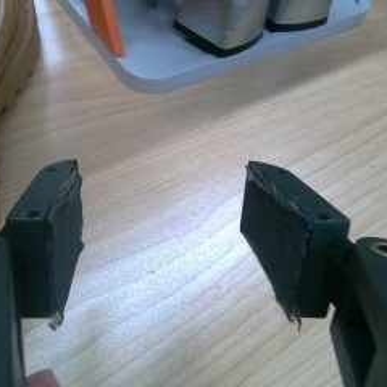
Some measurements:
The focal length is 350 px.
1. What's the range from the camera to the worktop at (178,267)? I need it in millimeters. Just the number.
169
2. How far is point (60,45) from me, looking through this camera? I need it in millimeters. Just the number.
241
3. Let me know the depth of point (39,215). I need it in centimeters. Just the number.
7.5
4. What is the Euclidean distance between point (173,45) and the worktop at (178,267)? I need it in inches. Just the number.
6.4
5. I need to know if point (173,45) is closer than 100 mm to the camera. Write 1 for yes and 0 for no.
0
